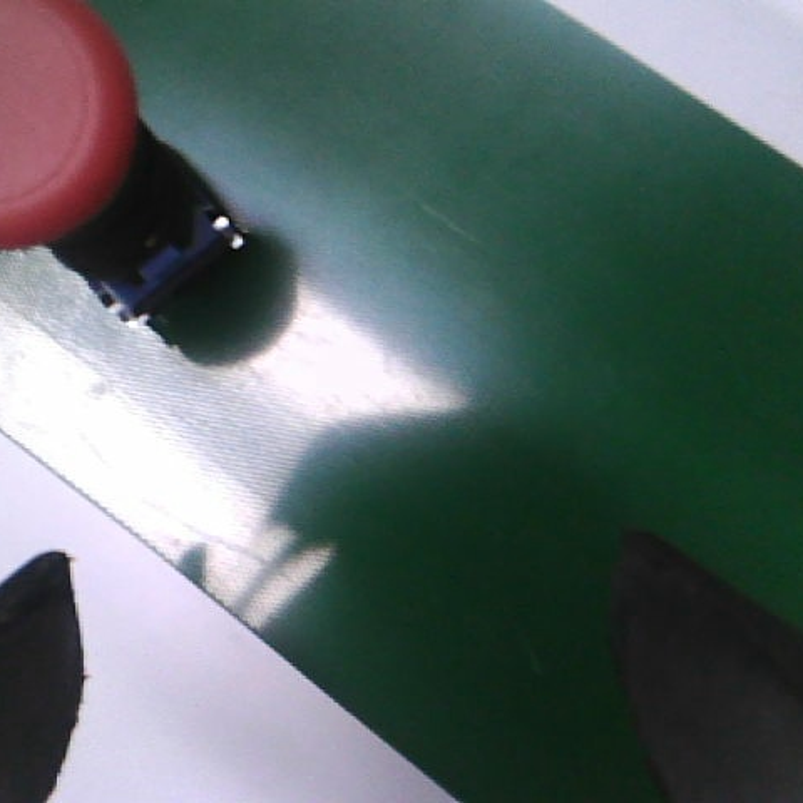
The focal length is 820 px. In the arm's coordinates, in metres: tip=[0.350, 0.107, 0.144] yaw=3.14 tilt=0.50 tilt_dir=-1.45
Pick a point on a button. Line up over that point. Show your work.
Button: at (0, 121)
Spot straight below the gripper: (369, 568)
Offset right in the image ≈ -0.039 m
Offset up in the image ≈ 0.062 m
Image right, in the arm's axes = (cos(yaw), sin(yaw)) = (cos(3.14), sin(3.14)) = (-1.000, 0.002)
Image up, in the arm's axes = (-sin(yaw), cos(yaw)) = (-0.002, -1.000)
Move = offset right × image right + offset up × image up = -0.039 × (-1.000, 0.002) + 0.062 × (-0.002, -1.000) = (0.039, -0.062) m
New position = tip + move = (0.350, 0.107) + (0.039, -0.062) = (0.389, 0.045) m
Length of the move = √(0.039² + (-0.062)²) = 0.073 m
Lined up already (within 0.02 m)? 0.073 ≥ 0.02, so no
